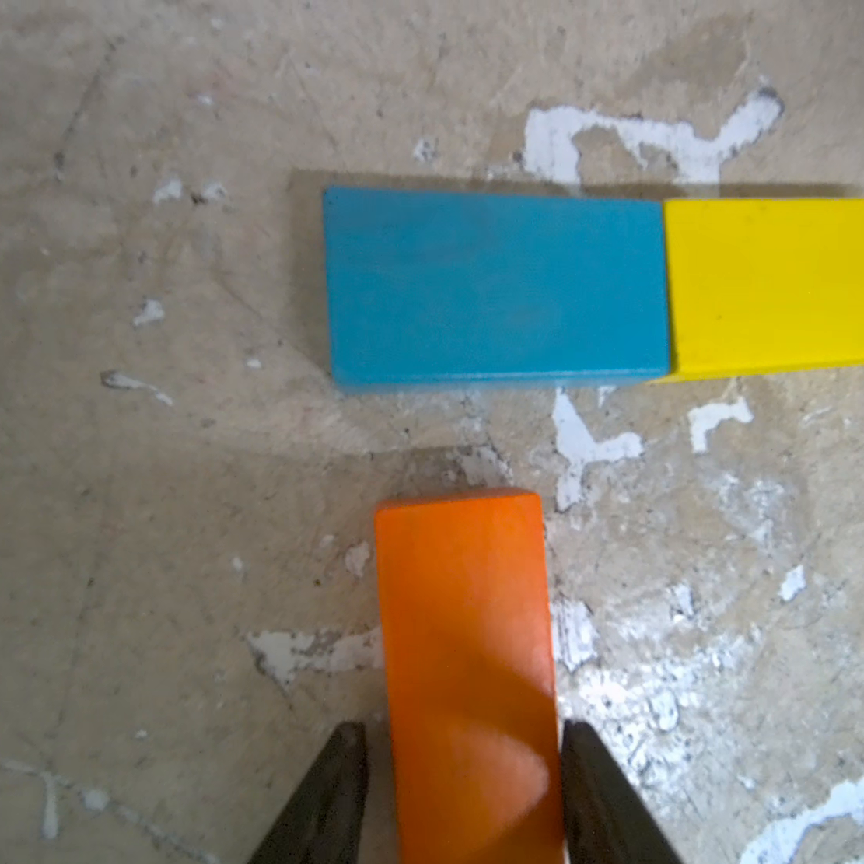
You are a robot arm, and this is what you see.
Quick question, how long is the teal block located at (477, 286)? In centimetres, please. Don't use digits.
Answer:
six centimetres
